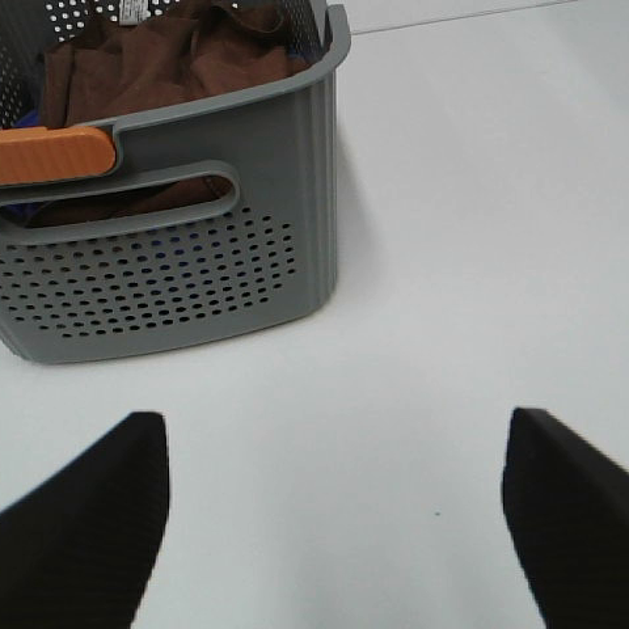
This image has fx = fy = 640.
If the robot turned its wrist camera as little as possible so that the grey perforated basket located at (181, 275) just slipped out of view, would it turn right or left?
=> right
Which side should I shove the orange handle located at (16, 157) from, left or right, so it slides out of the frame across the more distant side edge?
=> left
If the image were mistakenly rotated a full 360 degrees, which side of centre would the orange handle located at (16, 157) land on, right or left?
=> left
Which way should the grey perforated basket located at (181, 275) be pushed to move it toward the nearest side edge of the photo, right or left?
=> left
